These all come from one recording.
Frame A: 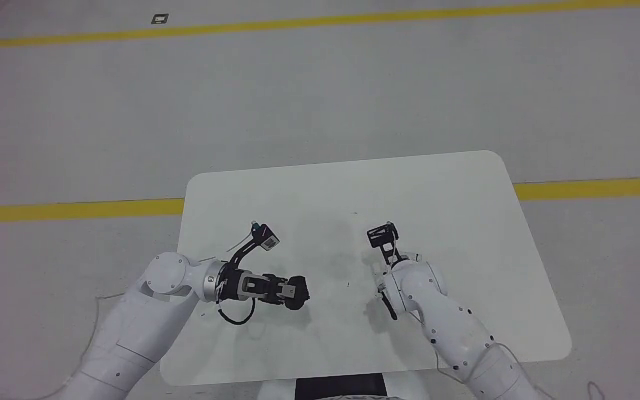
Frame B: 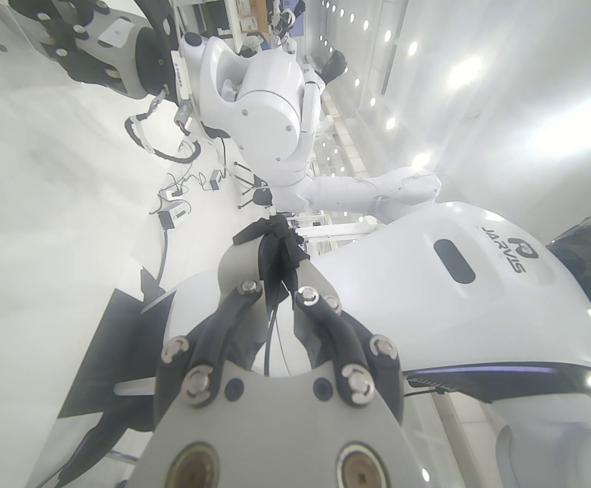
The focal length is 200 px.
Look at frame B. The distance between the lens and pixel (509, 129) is 115.5 inches.
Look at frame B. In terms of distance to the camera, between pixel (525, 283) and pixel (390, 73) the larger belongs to pixel (390, 73).
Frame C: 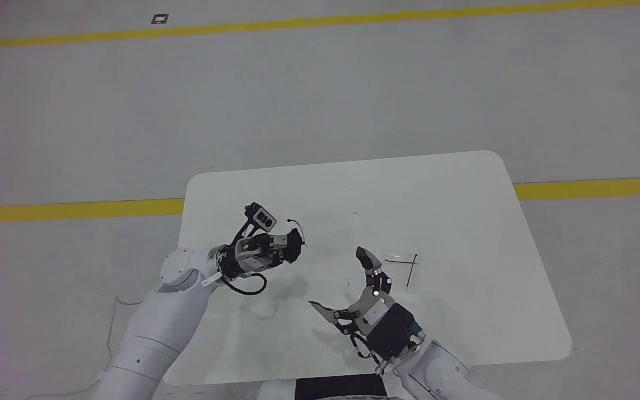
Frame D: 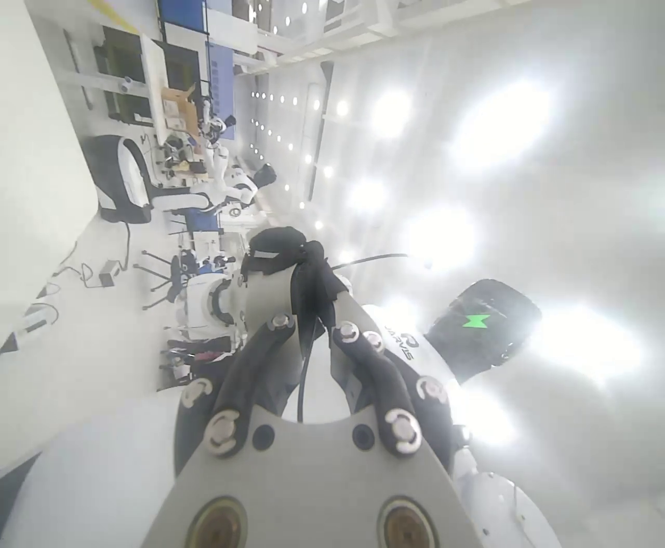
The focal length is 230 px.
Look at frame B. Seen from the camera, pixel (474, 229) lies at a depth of 11.3 inches.
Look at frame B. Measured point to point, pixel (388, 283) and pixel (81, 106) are 19.0 inches apart.
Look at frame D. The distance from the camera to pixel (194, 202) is 90.6 inches.
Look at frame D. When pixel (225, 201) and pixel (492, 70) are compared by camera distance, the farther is pixel (492, 70).
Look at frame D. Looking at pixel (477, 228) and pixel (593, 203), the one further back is pixel (477, 228).
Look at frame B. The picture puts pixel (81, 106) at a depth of 10.5 inches.
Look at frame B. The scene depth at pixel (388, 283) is 12.1 inches.
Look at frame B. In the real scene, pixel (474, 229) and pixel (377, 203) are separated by 7.7 inches, point to point.
